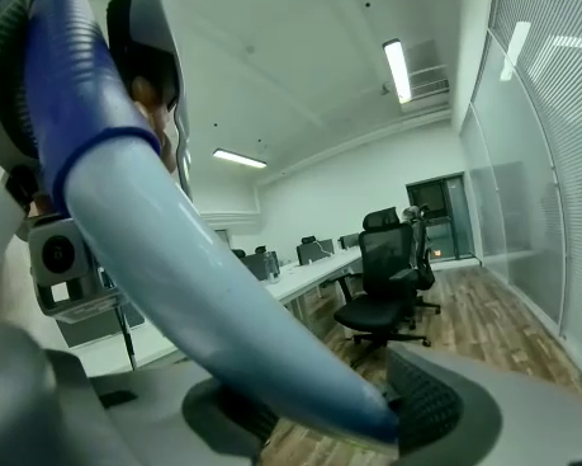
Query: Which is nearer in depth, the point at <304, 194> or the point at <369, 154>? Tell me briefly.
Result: The point at <369, 154> sits closer.
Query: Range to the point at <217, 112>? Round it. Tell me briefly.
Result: The depth is 3.1 metres.
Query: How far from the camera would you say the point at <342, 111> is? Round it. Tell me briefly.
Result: Estimated at 3.3 metres.
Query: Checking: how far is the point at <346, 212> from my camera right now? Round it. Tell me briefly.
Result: 4.1 metres.
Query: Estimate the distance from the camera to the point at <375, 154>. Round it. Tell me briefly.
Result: Roughly 3.6 metres.
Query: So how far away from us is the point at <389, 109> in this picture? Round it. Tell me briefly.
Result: 3.2 metres or so.
